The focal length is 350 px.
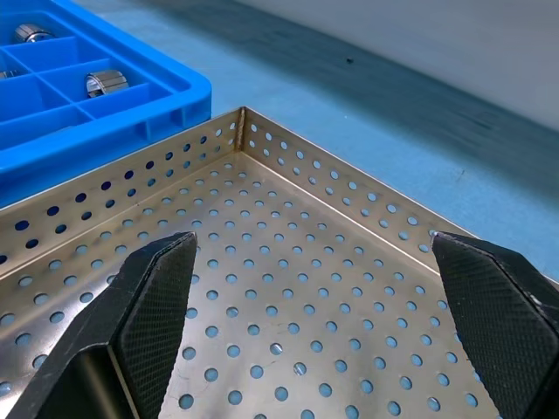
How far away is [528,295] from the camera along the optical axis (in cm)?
6.4

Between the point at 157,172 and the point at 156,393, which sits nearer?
the point at 156,393

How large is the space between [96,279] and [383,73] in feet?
1.301

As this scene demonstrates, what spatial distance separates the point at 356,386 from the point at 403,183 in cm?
16.9

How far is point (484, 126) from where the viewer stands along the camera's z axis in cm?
36.9

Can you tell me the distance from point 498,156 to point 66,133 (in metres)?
0.356

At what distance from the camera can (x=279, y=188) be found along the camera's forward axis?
0.837 ft

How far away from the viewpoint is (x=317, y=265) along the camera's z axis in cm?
21.3

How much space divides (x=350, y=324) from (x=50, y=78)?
0.869 ft

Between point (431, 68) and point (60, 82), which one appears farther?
point (431, 68)

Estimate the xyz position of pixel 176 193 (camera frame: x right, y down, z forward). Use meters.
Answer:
(-0.066, -0.011, 0.234)

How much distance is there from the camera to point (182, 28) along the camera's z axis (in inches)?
17.61

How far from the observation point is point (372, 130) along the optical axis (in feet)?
1.084

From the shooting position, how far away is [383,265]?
0.718 ft

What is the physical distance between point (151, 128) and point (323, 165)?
4.48 inches

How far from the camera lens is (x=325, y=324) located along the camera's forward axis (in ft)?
0.603

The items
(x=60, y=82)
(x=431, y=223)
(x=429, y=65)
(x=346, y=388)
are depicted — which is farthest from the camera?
(x=429, y=65)

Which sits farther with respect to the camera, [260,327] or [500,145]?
[500,145]

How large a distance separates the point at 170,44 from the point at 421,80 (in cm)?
31.2

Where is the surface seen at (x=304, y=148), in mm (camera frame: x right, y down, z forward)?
(21, -43, 243)

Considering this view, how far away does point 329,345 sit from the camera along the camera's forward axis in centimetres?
17.6

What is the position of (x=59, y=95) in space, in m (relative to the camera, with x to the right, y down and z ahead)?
(-0.147, -0.078, 0.233)

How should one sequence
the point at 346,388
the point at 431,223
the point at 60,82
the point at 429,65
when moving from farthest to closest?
the point at 429,65
the point at 60,82
the point at 431,223
the point at 346,388
